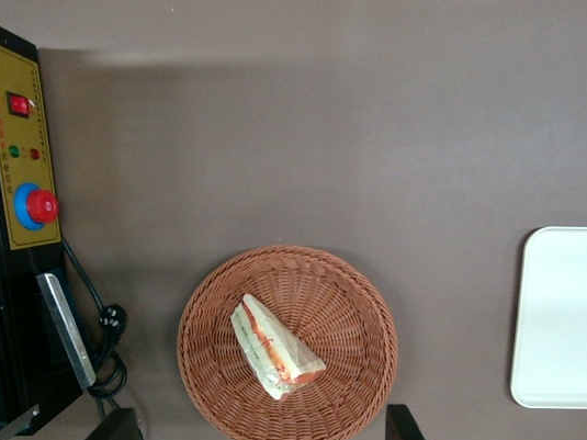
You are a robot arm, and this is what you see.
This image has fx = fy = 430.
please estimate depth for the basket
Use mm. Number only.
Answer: 609
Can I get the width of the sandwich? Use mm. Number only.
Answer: 67
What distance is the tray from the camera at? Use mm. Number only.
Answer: 602
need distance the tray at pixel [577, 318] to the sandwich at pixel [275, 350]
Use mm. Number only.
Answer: 430
